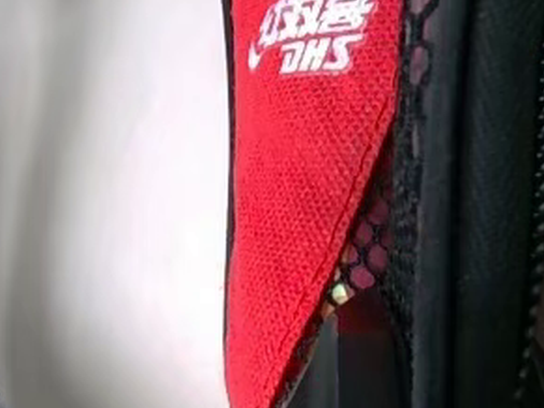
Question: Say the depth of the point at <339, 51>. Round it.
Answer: ~5 inches

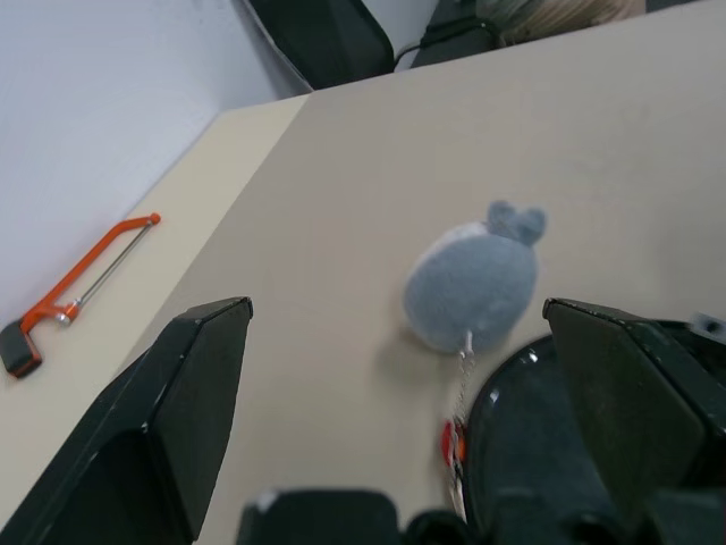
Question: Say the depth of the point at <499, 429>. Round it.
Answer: ~10 inches

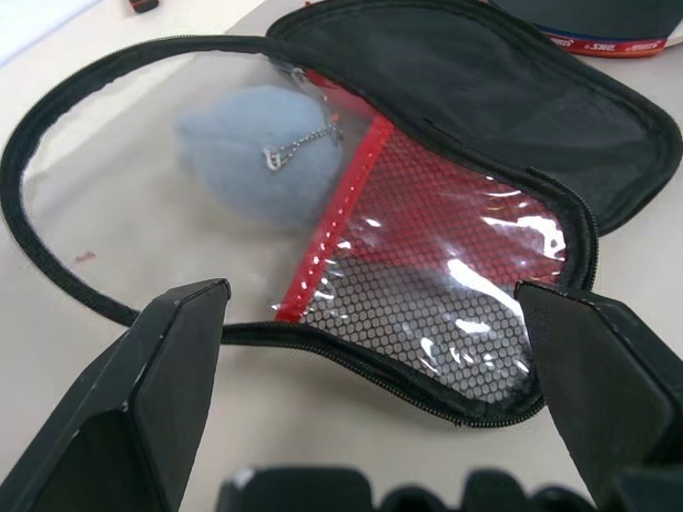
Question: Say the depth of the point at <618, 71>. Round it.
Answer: ~11 inches

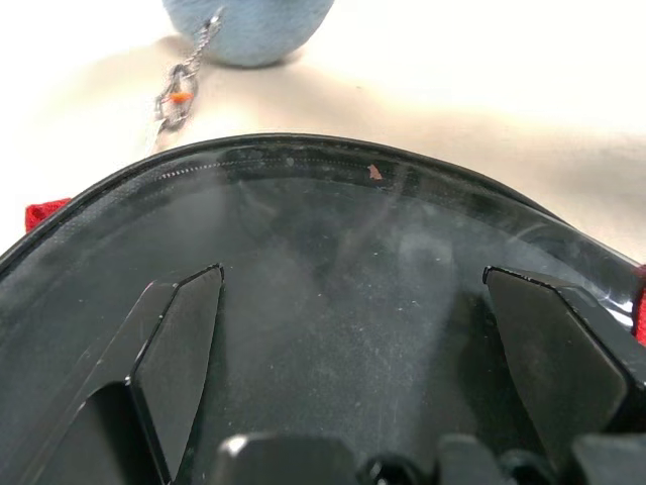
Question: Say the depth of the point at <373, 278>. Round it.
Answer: ~4 inches

